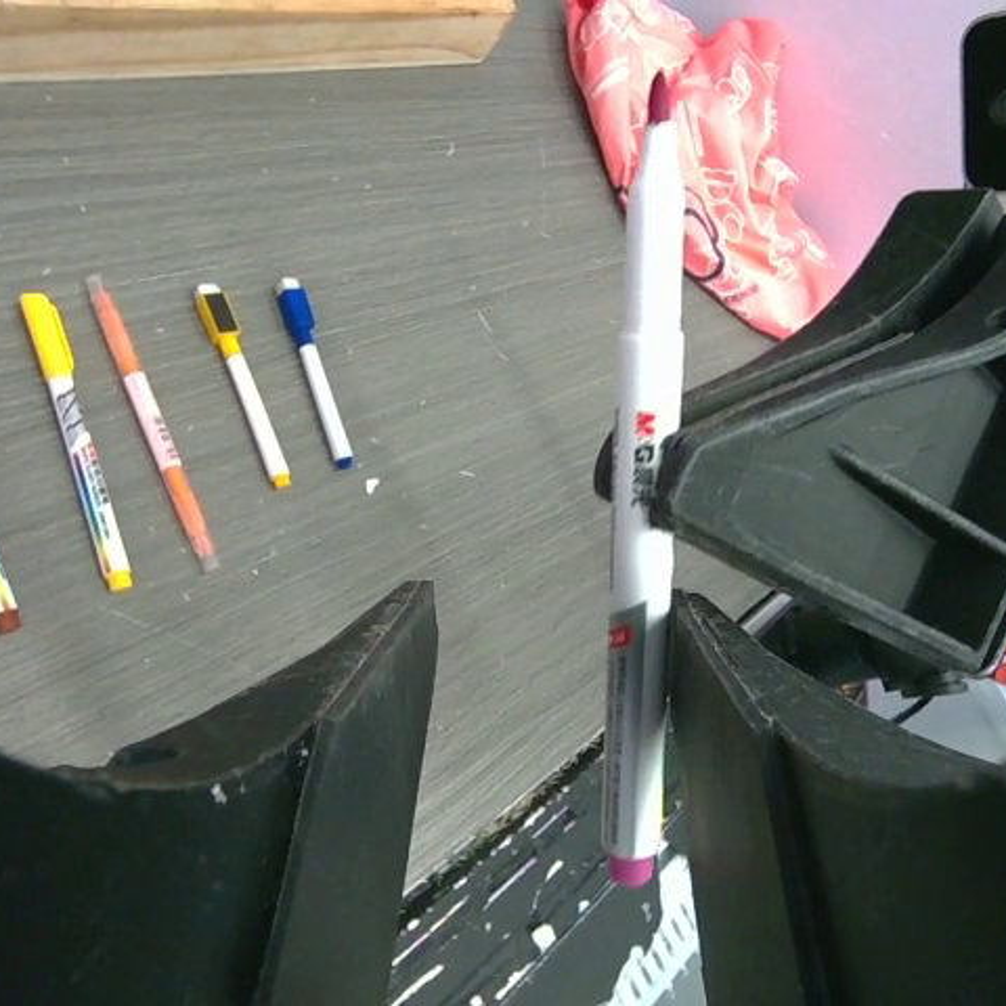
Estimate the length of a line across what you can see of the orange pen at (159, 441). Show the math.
True span ≈ 15.2 cm
Edges: (92, 277), (212, 568)
Span in the image = √((212 - 92)² + (568 - 277)²) = 315 px
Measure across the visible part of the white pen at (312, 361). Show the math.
True span ≈ 10.9 cm
Edges: (286, 280), (348, 467)
Span in the image = √((348 - 286)² + (467 - 280)²) = 197 px
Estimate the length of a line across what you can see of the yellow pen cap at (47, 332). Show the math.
True span ≈ 4.0 cm
Edges: (35, 295), (61, 376)
Span in the image = √((61 - 35)² + (376 - 295)²) = 85 px
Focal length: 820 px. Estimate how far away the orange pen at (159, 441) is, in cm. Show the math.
Depth = focal length · true span / span in the image = 820 · 15.2 / 315 = 39.6 cm
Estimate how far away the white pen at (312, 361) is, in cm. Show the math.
Depth = focal length · true span / span in the image = 820 · 10.9 / 197 = 45.4 cm
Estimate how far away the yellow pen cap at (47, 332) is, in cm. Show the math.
Depth = focal length · true span / span in the image = 820 · 4.0 / 85 = 38.6 cm
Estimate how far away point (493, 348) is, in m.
0.544
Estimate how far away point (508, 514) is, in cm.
50.7
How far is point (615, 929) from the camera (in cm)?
45.5
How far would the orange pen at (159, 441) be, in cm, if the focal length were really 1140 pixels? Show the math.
Depth = focal length · true span / span in the image = 1140 · 15.2 / 315 = 55.0 cm
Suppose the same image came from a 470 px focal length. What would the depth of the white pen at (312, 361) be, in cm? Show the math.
Depth = focal length · true span / span in the image = 470 · 10.9 / 197 = 26.0 cm
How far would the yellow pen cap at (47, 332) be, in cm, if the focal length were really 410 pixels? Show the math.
Depth = focal length · true span / span in the image = 410 · 4.0 / 85 = 19.3 cm
